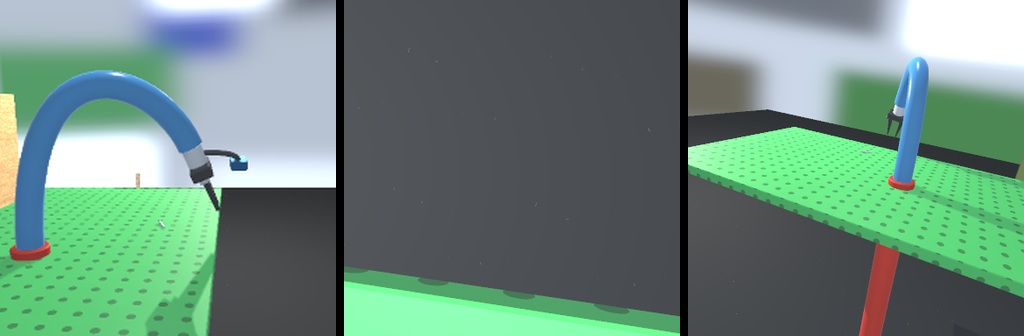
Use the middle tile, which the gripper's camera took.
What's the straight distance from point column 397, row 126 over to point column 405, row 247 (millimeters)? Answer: 334 mm.
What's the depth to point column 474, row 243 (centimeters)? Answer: 100.9 cm.
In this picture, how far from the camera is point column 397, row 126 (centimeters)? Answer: 103.0 cm.
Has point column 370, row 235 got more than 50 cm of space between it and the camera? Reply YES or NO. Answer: YES.
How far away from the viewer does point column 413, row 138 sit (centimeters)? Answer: 102.7 cm.
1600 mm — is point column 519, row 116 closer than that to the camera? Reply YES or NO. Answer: YES.
